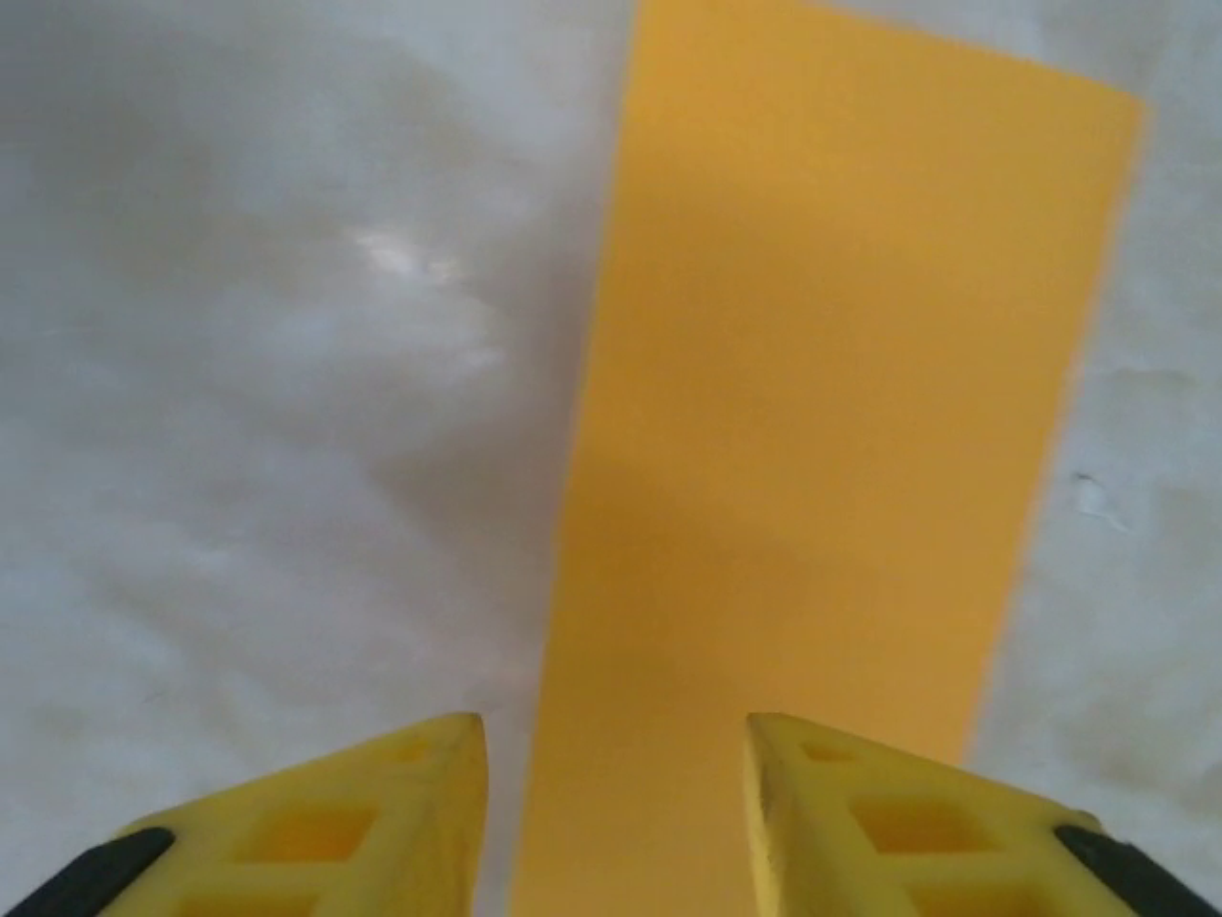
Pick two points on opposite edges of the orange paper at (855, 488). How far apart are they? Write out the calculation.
Physical size ~ 9.4 cm
Opposite edges: (575, 446), (1027, 514)
Size in pixels = sqrt((1027 - 575)**2 + (514 - 446)**2) = 457 px
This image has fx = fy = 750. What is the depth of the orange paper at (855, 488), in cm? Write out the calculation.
Distance from the camera = focal length * physical size / size in pixels = 750 * 9.4 / 457 = 15.4 cm
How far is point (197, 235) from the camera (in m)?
0.134
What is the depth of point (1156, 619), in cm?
16.1
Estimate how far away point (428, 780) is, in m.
0.073
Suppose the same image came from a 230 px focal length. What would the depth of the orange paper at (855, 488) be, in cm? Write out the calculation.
Distance from the camera = focal length * physical size / size in pixels = 230 * 9.4 / 457 = 4.7 cm
